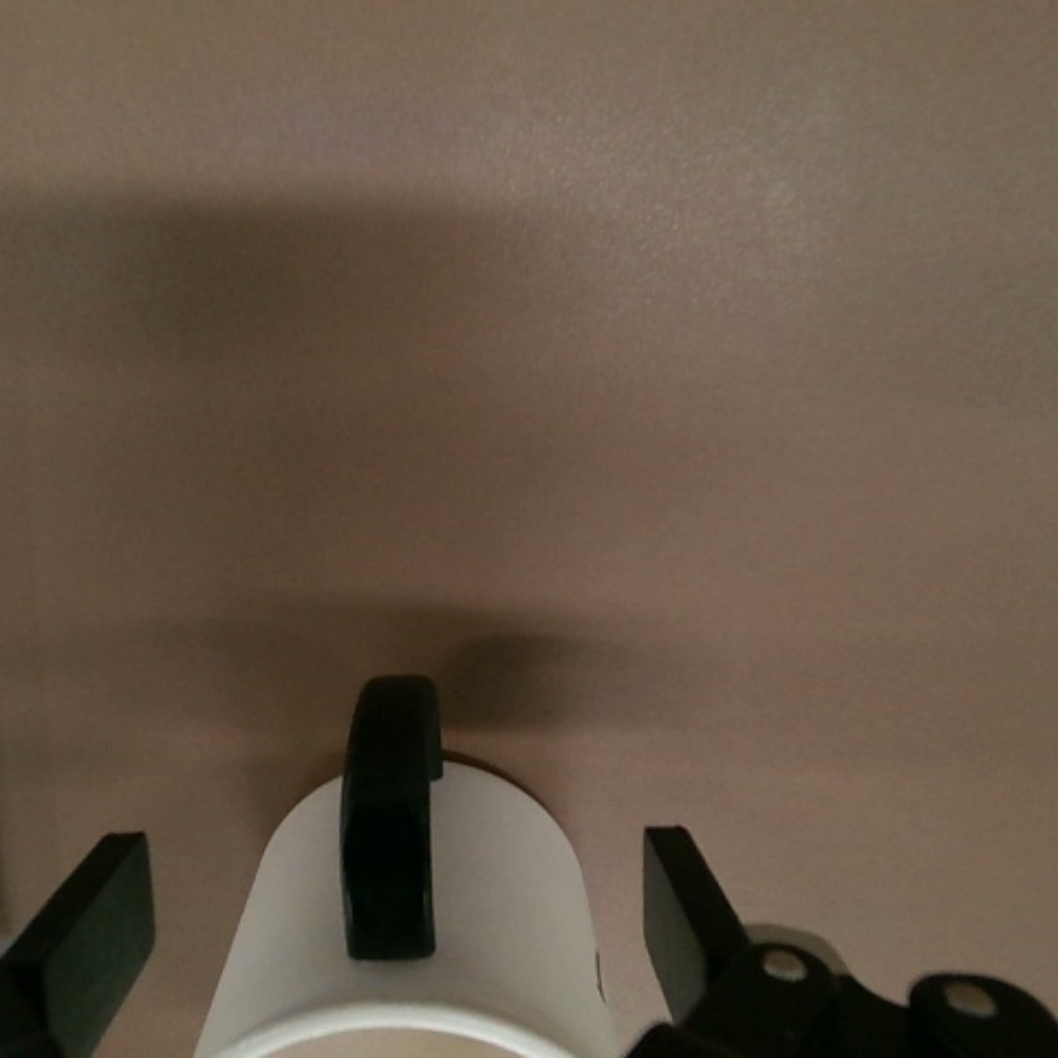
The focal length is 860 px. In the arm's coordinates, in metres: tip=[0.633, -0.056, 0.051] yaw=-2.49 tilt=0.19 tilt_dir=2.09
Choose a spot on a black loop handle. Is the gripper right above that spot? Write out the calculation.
Black loop handle: at (393, 810)
Spot straight below the gripper: (398, 843)
Gap right in the image ≈ 0.000 m
Gap up in the image ≈ 0.011 m
Image right, in the arm's axes = (cos(yaw), sin(yaw)) = (cos(-2.49), sin(-2.49)) = (-0.795, -0.606)
Image up, in the arm's axes = (-sin(yaw), cos(yaw)) = (0.606, -0.795)
Move = gap right * image right + gap up * image up = 0.000 * (-0.795, -0.606) + 0.011 * (0.606, -0.795) = (0.007, -0.009) m
New position = tip + move = (0.633, -0.056) + (0.007, -0.009) = (0.640, -0.065) m
Distance to move = sqrt(0.007^2 + (-0.009)^2) = 0.011 m
Lined up (within 0.02 m)? 0.011 < 0.02, so yes
